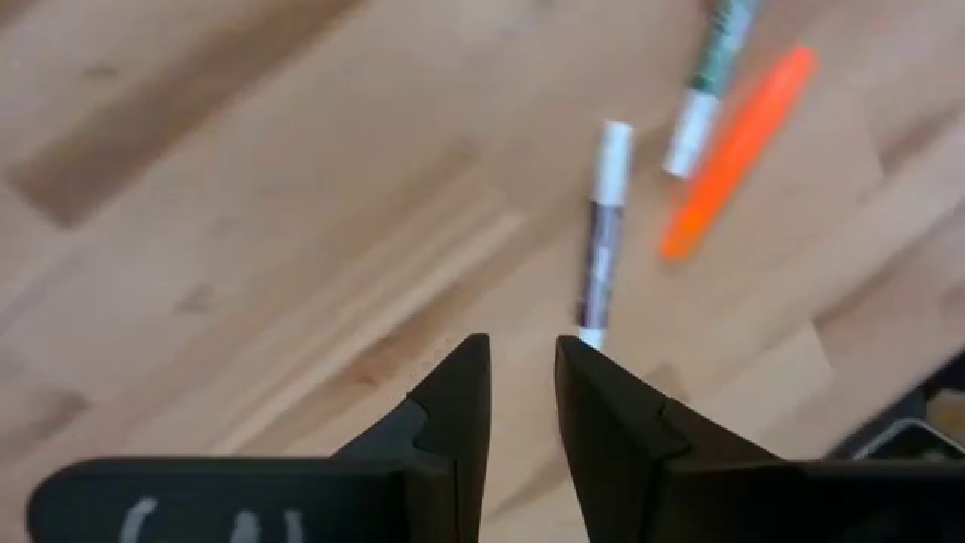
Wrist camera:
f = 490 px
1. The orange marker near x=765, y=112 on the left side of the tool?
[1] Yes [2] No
2
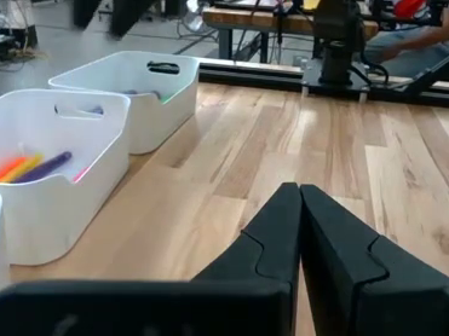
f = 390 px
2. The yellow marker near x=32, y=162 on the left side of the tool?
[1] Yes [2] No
1
